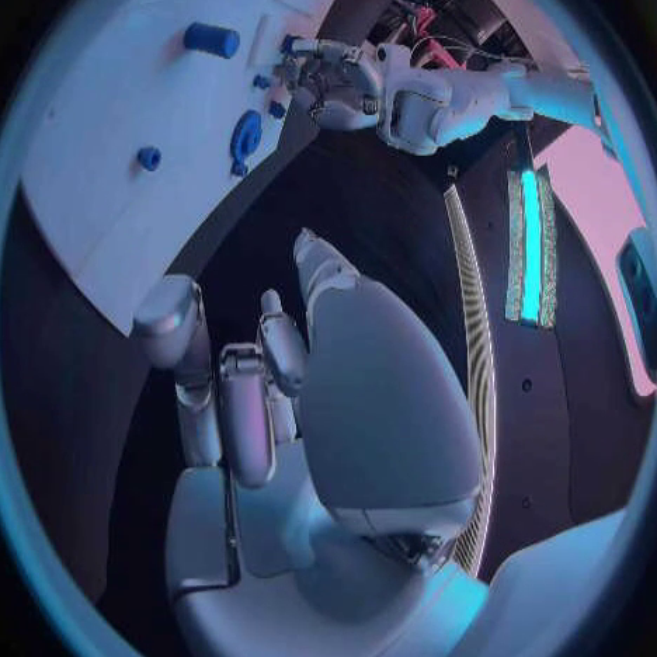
Question: Along the viewing direction, how far away is the spot at x=250, y=136? In m, please. Answer in JSON.
Answer: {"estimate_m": 0.19}

Question: Can you see whether the spot at x=445, y=166 or the spot at x=482, y=239 is farther from the camera? Answer in JSON.
Answer: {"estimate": "spot at x=445, y=166"}

Question: Depth of the spot at x=456, y=188 minus depth of the spot at x=449, y=243? In m, please. Answer in JSON.
Answer: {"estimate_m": 0.36}

Question: Please determine how far apart the spot at x=482, y=239 and the spot at x=449, y=243 are. In m, please. Answer in JSON.
Answer: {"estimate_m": 0.39}

Question: Estimate how far the spot at x=250, y=136 lies from the spot at x=469, y=171 in the physical scene. In m, please. Answer in JSON.
Answer: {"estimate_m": 3.37}

Question: Length of the straight line joining the spot at x=445, y=166 and the spot at x=344, y=143? In m, please. Answer in JSON.
Answer: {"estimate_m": 2.02}

Question: Assess if the spot at x=469, y=171 is at a larger distance from the camera than the spot at x=344, y=143. Answer in JSON.
Answer: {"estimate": true}

